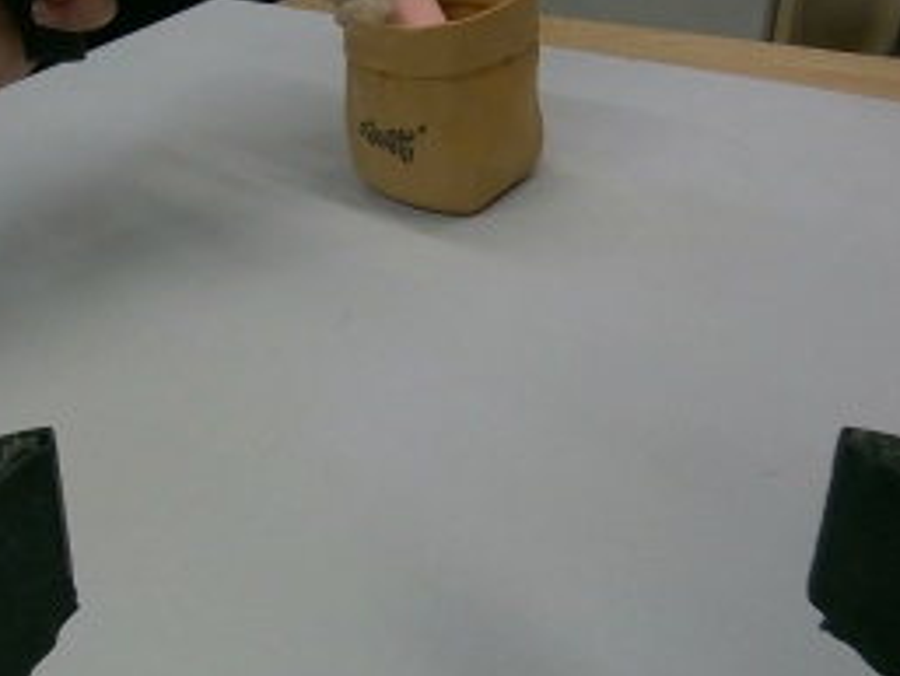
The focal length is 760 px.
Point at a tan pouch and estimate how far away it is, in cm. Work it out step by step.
Pixel: (446, 134)
Edges: (347, 102), (536, 96)
Size in pixels = √((536 - 347)² + (102 - 96)²) = 189 px
True size ≈ 7.6 cm
Distance from the camera = focal length · true size / size in pixels = 760 · 7.6 / 189 = 30.6 cm
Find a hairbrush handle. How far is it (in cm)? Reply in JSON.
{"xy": [54, 43], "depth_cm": 31.1}
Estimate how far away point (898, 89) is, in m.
0.359
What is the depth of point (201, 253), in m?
0.332
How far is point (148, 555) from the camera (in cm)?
21.1
